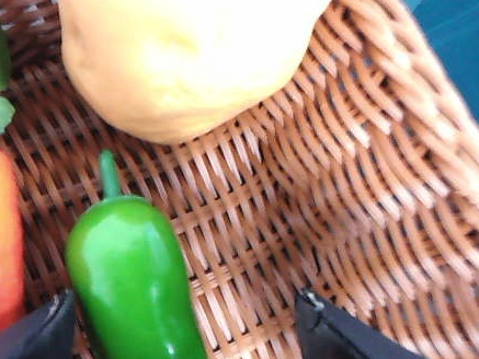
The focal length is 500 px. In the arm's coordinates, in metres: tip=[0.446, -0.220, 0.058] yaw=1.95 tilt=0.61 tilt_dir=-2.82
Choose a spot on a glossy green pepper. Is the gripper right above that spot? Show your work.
Glossy green pepper: at (147, 326)
Going straight down, the gripper lands at: (186, 306)
Error right in the image: about -0.009 m
Error up in the image: about -0.005 m
Image right, in the arm's axes = (cos(yaw), sin(yaw)) = (cos(1.95), sin(1.95)) = (-0.370, 0.929)
Image up, in the arm's axes = (-sin(yaw), cos(yaw)) = (-0.929, -0.370)
Move = error right * image right + error up * image up = -0.009 * (-0.370, 0.929) + (-0.005) * (-0.929, -0.370) = (0.008, -0.007) m
New position = tip + move = (0.446, -0.220) + (0.008, -0.007) = (0.454, -0.227) m
Distance to move = sqrt(0.008^2 + (-0.007)^2) = 0.011 m
Lined up (within 0.02 m)? 0.011 < 0.02, so yes
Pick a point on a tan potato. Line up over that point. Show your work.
Tan potato: at (195, 25)
Going straight down, the gripper lands at: (186, 306)
Error right in the image: about 0.002 m
Error up in the image: about 0.058 m
Image right, in the arm's axes = (cos(yaw), sin(yaw)) = (cos(1.95), sin(1.95)) = (-0.370, 0.929)
Image up, in the arm's axes = (-sin(yaw), cos(yaw)) = (-0.929, -0.370)
Move = error right * image right + error up * image up = 0.002 * (-0.370, 0.929) + 0.058 * (-0.929, -0.370) = (-0.055, -0.020) m
New position = tip + move = (0.446, -0.220) + (-0.055, -0.020) = (0.391, -0.240) m
Distance to move = sqrt((-0.055)^2 + (-0.020)^2) = 0.059 m
Lined up already (within 0.02 m)? 0.059 >= 0.02, so no
